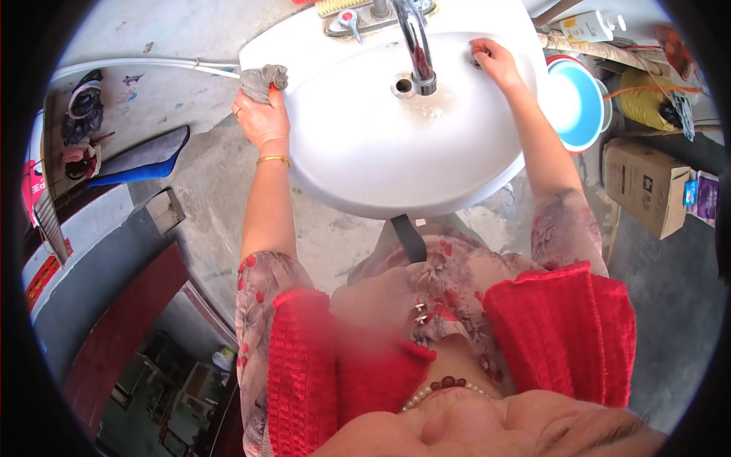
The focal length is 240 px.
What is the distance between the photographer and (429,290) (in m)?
0.258

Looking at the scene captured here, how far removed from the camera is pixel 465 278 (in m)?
0.247

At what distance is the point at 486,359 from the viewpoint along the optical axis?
6.56 inches

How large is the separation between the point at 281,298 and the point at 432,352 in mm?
142

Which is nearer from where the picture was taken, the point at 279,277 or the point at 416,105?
the point at 279,277

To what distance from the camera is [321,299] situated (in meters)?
0.184

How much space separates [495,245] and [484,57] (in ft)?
4.245

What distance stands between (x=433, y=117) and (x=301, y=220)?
1.042 meters

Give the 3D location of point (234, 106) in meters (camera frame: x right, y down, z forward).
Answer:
(-0.249, -0.211, 0.310)

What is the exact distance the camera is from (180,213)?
4.189 feet

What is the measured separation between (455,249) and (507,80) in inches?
11.62

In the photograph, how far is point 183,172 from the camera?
44.98 inches

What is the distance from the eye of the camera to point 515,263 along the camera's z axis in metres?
0.271

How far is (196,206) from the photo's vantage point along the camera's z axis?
1.295m

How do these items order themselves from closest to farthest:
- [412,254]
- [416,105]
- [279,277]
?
1. [279,277]
2. [412,254]
3. [416,105]

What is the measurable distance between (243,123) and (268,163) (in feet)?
0.329

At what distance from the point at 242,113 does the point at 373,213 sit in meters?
0.304

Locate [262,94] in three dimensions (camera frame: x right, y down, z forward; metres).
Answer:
(-0.190, -0.221, 0.306)

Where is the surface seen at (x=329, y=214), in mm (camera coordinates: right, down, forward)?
(-278, -75, 1313)

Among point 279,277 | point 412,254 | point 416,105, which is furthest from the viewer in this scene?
point 416,105

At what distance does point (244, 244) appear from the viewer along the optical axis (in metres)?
0.266

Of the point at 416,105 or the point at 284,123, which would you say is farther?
the point at 416,105
